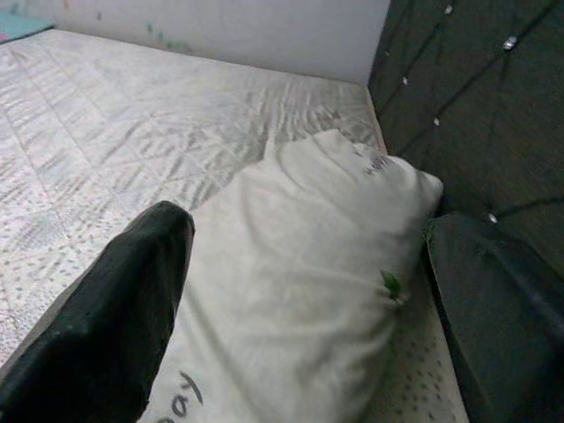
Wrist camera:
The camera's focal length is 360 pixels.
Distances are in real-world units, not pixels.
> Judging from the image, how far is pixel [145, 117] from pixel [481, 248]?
97.5cm
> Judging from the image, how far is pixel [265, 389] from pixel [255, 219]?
19.9cm
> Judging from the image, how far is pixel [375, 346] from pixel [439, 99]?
52.7cm
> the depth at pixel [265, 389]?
30.7cm
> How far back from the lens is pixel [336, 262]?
41.2cm
